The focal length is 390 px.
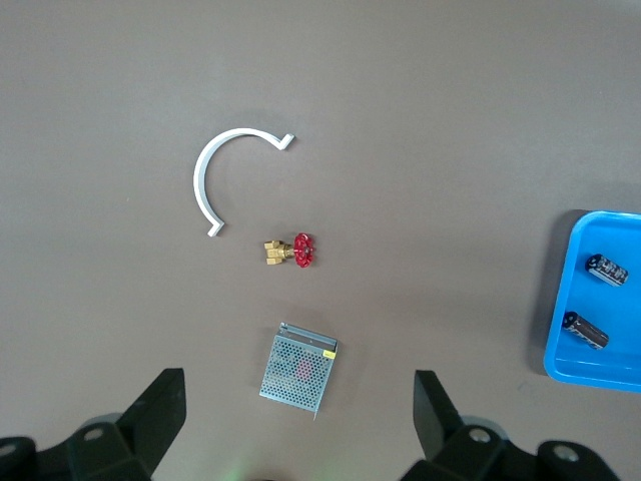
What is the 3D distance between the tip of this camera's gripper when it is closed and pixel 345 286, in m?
0.460

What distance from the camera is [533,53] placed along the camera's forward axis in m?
0.542

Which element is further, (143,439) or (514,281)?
(514,281)

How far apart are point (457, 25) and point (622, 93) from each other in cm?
25.0

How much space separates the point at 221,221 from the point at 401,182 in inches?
11.16

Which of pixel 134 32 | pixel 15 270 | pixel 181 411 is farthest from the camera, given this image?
pixel 15 270

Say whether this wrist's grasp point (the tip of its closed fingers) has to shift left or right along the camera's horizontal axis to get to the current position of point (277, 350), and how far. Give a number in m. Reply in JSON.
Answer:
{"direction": "left", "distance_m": 0.062}

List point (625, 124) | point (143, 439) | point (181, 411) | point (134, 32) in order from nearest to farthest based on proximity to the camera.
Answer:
point (143, 439) < point (181, 411) < point (625, 124) < point (134, 32)

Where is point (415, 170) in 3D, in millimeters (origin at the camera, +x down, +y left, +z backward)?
(-111, -137, -583)

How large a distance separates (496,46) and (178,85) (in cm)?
47.1

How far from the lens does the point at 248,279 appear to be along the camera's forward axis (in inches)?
25.00

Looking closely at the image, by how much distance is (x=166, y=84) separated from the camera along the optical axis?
59.5 cm

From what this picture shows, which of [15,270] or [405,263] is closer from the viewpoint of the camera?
[405,263]

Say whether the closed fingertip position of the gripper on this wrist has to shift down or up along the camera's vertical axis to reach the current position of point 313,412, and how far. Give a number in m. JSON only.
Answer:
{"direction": "down", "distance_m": 0.225}

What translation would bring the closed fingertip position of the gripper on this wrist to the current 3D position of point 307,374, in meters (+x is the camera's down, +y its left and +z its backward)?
(0.143, 0.015, -0.451)

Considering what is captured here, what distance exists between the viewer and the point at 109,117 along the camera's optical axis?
611mm

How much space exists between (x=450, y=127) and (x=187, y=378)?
0.595m

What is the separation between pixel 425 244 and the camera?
599mm

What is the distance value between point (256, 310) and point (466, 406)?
0.380 m

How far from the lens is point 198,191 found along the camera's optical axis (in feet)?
1.944

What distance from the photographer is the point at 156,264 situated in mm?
645

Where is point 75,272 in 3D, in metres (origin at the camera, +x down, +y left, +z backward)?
(0.047, 0.426, -0.660)

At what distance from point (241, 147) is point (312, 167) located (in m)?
0.115

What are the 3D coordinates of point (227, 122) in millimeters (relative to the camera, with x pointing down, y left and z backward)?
(-188, 148, -596)

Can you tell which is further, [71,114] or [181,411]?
[71,114]

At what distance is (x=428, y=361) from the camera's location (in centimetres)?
63.0

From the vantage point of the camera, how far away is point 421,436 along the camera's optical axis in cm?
13.9
